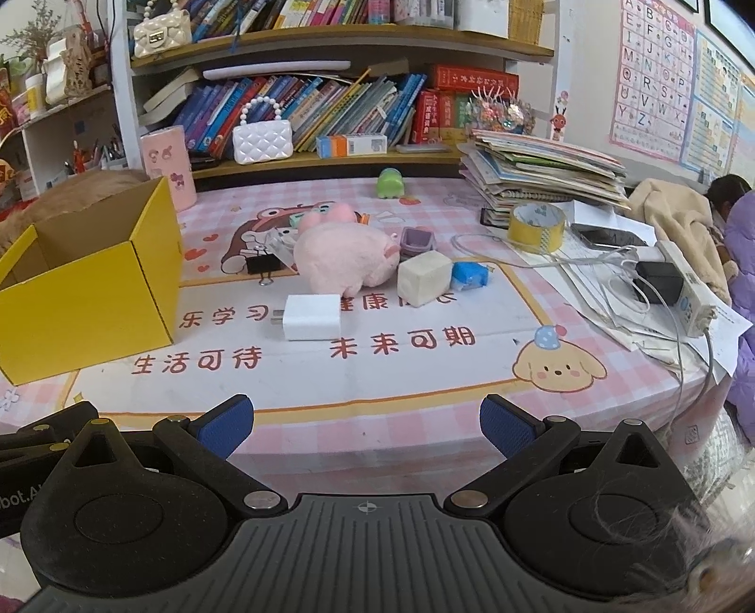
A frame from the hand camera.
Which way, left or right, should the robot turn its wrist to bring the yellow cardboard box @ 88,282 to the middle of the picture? left
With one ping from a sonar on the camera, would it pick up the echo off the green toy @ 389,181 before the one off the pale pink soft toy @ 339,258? no
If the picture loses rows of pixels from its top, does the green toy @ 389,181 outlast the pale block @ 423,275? no
